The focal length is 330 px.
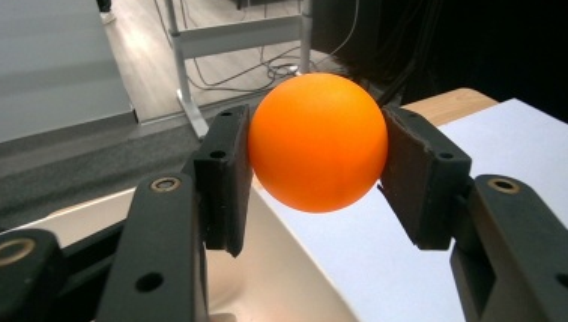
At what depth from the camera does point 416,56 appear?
1.56 m

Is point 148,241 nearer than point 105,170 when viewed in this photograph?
Yes

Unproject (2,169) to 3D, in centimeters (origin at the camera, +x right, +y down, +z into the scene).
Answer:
(-122.7, 3.6, 144.9)

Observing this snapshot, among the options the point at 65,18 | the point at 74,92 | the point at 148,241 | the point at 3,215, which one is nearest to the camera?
the point at 148,241

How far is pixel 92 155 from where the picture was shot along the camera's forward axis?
152.3 centimetres

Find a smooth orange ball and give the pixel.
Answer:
[317,140]

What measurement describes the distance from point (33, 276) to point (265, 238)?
17.8 cm

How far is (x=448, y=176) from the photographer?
7.6 cm

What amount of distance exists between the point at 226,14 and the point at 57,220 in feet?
11.61

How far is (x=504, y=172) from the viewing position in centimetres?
45.3

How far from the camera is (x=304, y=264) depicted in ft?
0.60

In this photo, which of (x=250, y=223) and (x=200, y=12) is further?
(x=200, y=12)

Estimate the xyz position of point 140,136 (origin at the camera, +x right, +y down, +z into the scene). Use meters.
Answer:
(-0.718, -0.124, 1.652)

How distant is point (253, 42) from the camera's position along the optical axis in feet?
6.07

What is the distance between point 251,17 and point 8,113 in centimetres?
233.1

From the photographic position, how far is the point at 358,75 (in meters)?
2.17

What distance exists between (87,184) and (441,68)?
1.69m

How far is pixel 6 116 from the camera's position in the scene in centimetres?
147.4
